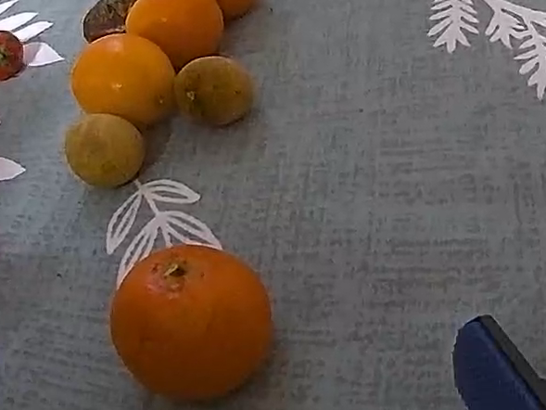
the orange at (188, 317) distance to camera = 124mm
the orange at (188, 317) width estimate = 39mm
